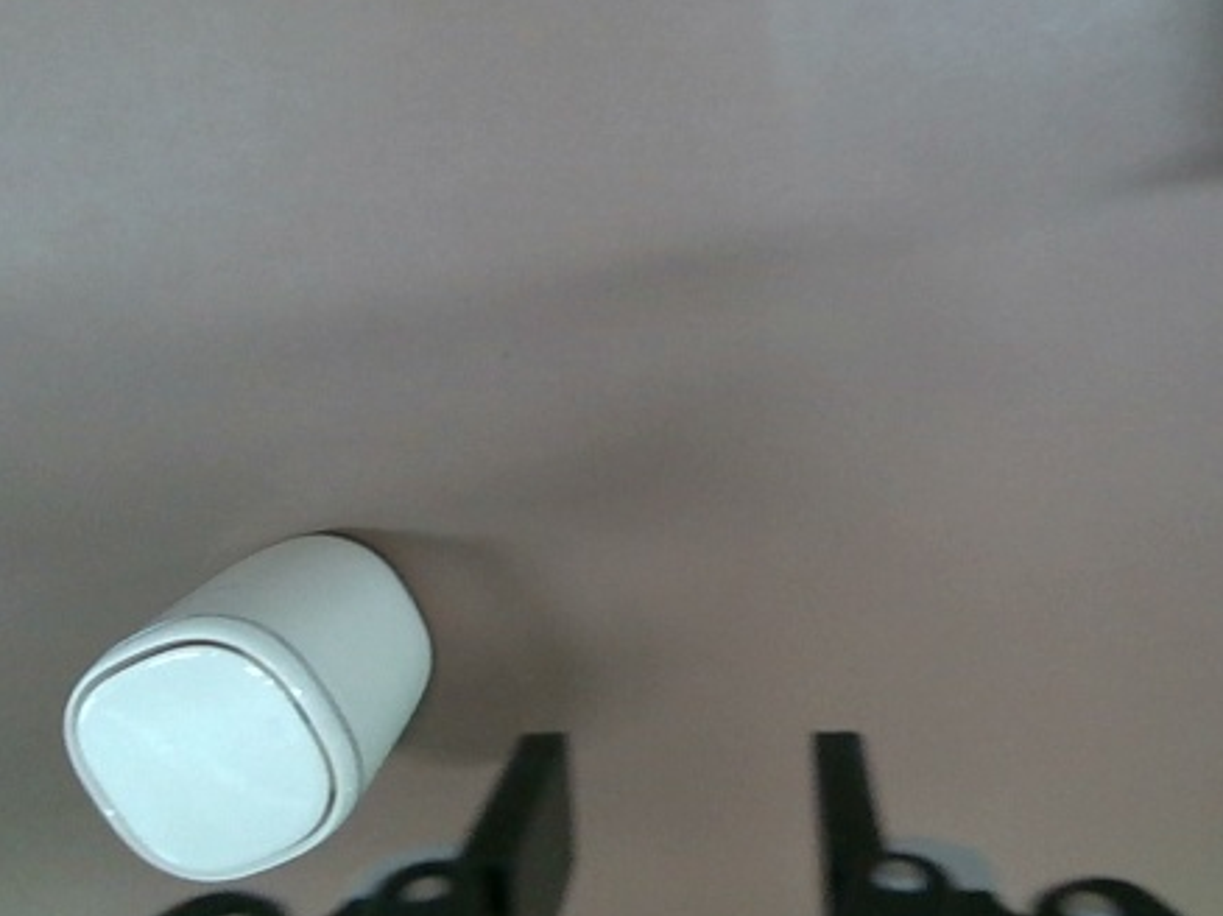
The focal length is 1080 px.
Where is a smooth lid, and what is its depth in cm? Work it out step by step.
Location: (199, 752)
Opposite edges: (135, 659), (270, 861)
Size in pixels = √((270 − 135)² + (861 − 659)²) = 243 px
Actual size ≈ 11.7 cm
Distance = focal length × actual size / size in pixels = 1080 × 11.7 / 243 = 52.0 cm
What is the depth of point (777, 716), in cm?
62.5
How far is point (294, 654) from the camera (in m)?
0.497
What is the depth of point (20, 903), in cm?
70.1
